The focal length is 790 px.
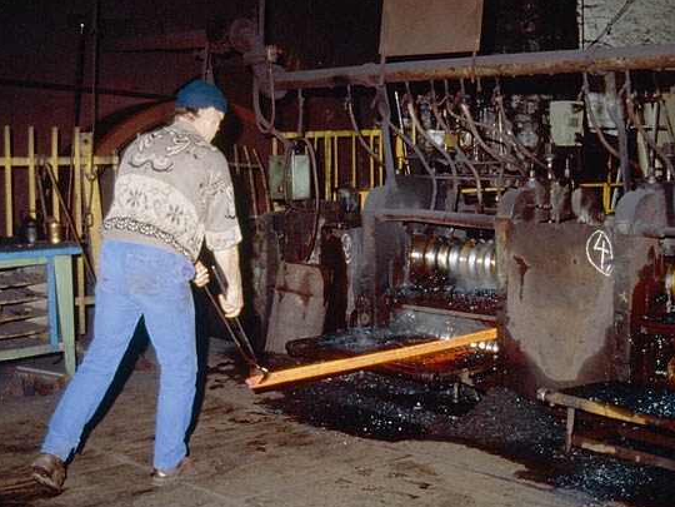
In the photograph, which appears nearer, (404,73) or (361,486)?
(361,486)

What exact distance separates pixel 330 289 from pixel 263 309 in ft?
3.74

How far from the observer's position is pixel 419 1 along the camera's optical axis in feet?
24.2

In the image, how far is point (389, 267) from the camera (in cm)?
796

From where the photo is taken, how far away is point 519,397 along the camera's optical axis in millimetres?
6413

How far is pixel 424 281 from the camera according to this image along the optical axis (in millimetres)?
8146

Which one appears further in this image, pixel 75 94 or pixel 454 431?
pixel 75 94

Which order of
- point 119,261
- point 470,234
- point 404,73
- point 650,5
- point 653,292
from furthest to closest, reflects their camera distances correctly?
point 650,5 → point 470,234 → point 404,73 → point 653,292 → point 119,261

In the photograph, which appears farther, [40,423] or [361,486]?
[40,423]

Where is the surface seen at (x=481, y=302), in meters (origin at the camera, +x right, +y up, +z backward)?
(1.33, -0.45, -7.22)

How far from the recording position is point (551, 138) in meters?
16.5

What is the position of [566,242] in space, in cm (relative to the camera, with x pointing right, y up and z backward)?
(178, 9, -612)

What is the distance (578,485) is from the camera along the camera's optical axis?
4816 millimetres

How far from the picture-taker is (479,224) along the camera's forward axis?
6.81 metres

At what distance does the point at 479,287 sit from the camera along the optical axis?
7723mm

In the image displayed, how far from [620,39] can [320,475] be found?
1508cm

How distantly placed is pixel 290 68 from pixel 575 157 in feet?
26.7

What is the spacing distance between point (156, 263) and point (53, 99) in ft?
19.7

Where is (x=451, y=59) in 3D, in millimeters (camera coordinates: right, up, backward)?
(992, 1678, -6883)

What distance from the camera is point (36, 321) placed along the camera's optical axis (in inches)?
295

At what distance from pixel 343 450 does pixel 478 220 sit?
2.41 m

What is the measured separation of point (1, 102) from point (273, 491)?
21.9ft

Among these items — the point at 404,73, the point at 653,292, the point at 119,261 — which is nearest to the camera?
the point at 119,261
